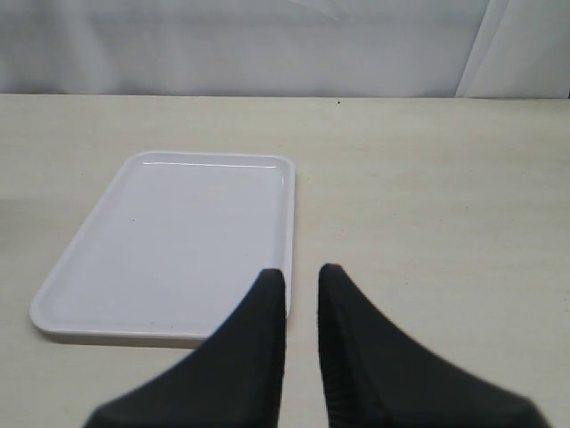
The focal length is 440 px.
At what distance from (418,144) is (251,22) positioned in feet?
0.988

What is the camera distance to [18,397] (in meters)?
0.291

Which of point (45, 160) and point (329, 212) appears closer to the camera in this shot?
point (329, 212)

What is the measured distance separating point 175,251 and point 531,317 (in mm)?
304

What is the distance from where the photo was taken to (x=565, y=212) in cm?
46.3

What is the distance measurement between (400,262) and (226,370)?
1.143 feet

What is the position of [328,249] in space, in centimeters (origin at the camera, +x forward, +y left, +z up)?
(40.9, -4.1, -4.9)

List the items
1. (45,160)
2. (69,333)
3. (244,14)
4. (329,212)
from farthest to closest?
(244,14) > (45,160) > (329,212) > (69,333)

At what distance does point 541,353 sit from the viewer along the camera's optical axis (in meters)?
0.324

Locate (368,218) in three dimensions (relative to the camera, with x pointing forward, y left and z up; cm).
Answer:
(44.8, -8.6, -2.2)

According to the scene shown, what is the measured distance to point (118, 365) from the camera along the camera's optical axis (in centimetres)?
31.3

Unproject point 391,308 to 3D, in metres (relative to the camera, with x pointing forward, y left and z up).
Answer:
(0.353, -0.086, -0.090)

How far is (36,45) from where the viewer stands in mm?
688

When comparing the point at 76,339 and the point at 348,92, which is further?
the point at 348,92

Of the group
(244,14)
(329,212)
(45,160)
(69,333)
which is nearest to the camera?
(69,333)

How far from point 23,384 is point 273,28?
21.36 inches

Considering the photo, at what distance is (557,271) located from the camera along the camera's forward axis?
1.285 ft

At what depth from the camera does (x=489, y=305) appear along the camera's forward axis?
0.359 metres

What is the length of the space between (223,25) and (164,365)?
507mm

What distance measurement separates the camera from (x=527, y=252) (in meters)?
0.410

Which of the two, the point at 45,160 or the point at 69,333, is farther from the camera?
the point at 45,160

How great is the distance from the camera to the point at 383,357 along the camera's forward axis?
0.071 m

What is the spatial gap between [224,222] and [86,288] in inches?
5.41
